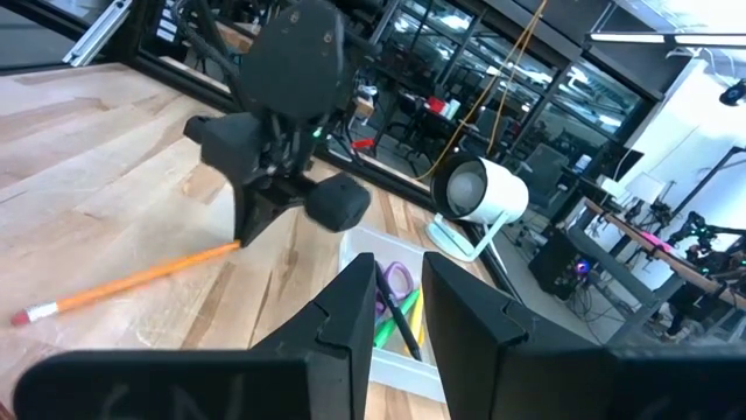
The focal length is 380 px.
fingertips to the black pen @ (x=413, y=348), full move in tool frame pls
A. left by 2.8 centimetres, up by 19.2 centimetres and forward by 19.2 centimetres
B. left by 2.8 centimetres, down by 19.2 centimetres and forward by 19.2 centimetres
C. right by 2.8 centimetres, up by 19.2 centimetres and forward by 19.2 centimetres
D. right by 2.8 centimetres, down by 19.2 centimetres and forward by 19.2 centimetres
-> D
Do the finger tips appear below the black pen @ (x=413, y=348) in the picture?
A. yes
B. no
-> B
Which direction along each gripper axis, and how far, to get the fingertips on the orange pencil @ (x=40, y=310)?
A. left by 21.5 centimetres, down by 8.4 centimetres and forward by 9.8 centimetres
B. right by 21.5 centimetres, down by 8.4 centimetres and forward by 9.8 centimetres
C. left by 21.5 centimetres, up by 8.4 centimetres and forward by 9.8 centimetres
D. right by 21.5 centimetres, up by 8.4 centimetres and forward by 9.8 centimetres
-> A
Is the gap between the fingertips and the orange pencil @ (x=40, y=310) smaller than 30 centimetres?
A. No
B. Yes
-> B
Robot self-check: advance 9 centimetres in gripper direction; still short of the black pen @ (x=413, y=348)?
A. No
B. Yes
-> B
